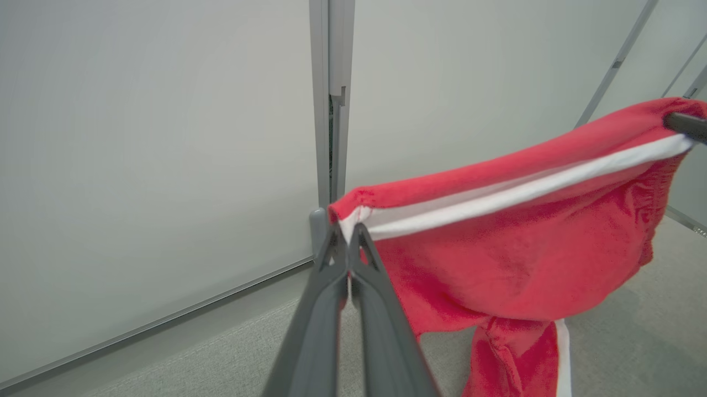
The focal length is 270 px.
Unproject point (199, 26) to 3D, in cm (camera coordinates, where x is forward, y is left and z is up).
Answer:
(31.6, 18.5, 22.4)

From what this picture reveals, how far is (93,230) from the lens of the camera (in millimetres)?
383

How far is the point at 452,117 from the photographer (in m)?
0.674

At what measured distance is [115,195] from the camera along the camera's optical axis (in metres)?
0.374

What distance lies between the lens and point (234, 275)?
23.72 inches

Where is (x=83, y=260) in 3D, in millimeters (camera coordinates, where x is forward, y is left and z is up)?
(400, 417, -76)

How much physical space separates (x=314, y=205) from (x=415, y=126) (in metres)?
0.296

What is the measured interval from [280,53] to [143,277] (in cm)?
45.2

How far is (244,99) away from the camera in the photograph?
1.296 ft

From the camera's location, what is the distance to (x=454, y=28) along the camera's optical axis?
0.516 m

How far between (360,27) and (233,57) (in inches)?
7.92

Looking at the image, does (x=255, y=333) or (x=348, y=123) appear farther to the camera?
(x=348, y=123)

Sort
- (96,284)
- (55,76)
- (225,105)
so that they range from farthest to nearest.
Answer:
(96,284) > (225,105) > (55,76)

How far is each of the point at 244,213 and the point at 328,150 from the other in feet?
0.668

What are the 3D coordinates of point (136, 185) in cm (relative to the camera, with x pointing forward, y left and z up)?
(38.2, 31.3, 3.8)

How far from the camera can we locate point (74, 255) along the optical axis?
0.388 meters

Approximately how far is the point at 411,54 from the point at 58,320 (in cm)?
77.9

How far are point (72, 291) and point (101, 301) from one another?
5.0 cm

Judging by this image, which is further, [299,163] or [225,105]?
[299,163]

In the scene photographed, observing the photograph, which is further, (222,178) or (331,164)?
(331,164)

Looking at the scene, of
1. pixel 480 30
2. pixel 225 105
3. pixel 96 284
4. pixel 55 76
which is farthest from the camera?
pixel 480 30

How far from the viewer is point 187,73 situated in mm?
337

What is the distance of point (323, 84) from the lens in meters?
0.449
